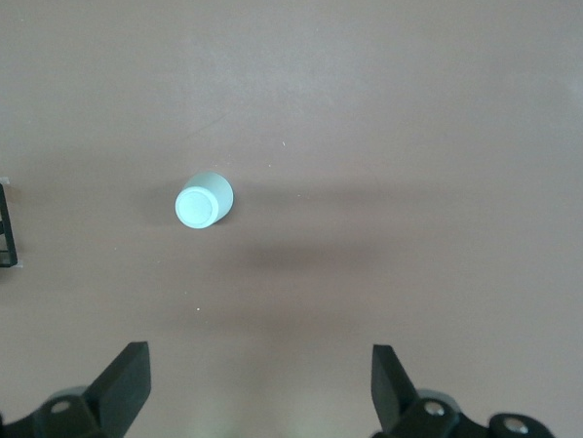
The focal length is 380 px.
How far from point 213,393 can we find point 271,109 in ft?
1.588

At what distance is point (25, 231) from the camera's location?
58.0 centimetres

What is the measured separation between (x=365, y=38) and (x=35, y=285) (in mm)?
631

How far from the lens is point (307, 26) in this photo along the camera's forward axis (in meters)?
0.512

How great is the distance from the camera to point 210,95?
0.533 meters

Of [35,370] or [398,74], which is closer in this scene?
[398,74]

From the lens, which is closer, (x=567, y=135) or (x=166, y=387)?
(x=567, y=135)

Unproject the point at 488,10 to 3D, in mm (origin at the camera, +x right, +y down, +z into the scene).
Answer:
(269, -285, 508)

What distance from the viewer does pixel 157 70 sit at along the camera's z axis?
524mm

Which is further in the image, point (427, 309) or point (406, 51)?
point (427, 309)

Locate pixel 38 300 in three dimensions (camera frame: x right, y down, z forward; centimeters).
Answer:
(-41.2, 13.3, 60.8)

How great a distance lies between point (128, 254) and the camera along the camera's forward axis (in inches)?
23.22

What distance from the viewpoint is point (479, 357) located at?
636 mm

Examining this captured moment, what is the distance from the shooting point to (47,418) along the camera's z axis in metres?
0.099

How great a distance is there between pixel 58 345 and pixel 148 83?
458 millimetres

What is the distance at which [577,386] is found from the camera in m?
0.649

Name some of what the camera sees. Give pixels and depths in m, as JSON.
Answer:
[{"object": "mint green cup", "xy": [205, 200], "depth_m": 0.482}]

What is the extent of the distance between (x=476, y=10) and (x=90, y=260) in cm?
67.5
